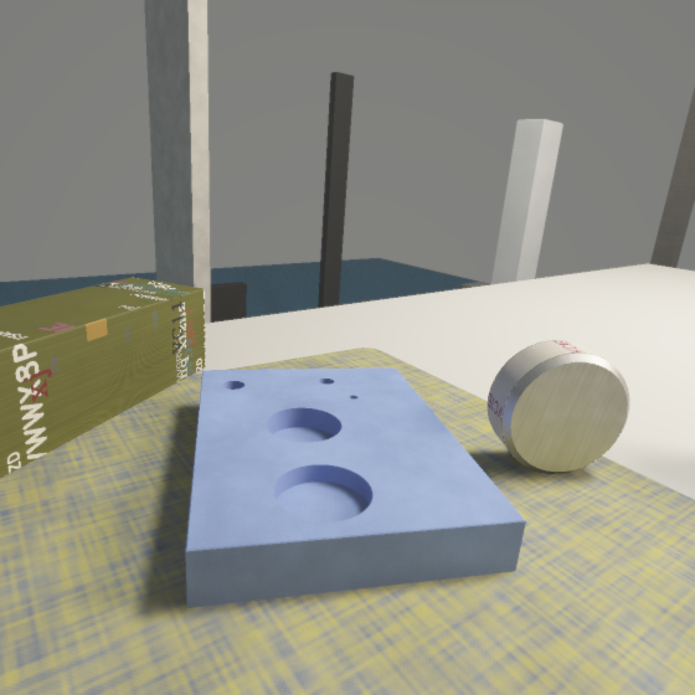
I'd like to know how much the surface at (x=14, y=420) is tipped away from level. Approx. 90°
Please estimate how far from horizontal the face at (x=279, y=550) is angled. Approx. 90°
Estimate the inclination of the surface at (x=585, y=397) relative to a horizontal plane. Approx. 90°
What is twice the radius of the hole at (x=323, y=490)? Approx. 1.9 inches
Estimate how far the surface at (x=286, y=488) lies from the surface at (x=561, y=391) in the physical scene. Approx. 7.0 inches
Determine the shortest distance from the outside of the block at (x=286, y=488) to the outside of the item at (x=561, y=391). Approx. 1.3 inches
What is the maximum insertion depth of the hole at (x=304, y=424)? Approx. 0.6 inches
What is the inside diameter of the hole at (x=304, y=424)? Approx. 1.9 inches
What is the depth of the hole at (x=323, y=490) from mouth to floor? Approx. 0.4 inches
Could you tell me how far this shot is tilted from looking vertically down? Approx. 72°
